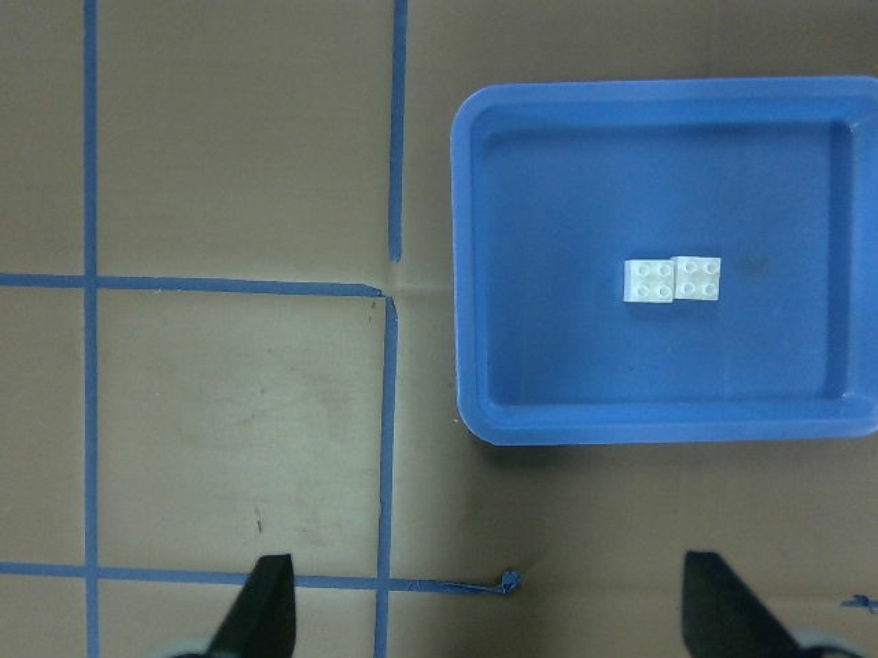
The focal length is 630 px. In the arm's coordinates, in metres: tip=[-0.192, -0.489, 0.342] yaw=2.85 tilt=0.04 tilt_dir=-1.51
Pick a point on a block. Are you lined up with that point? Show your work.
Block: at (648, 277)
Going straight down, the gripper lands at: (465, 380)
Error right in the picture ≈ 0.139 m
Error up in the picture ≈ 0.074 m
Picture right, in the arm's axes = (cos(yaw), sin(yaw)) = (cos(2.85), sin(2.85)) = (-0.958, 0.287)
Picture up, in the arm's axes = (-sin(yaw), cos(yaw)) = (-0.287, -0.958)
Move = error right × picture right + error up × picture up = 0.139 × (-0.958, 0.287) + 0.074 × (-0.287, -0.958) = (-0.154, -0.031) m
Target = tip + move = (-0.192, -0.489) + (-0.154, -0.031) = (-0.346, -0.520) m
Distance to move = √((-0.154)² + (-0.031)²) = 0.157 m
Lined up (within 0.02 m)? 0.157 ≥ 0.02, so no
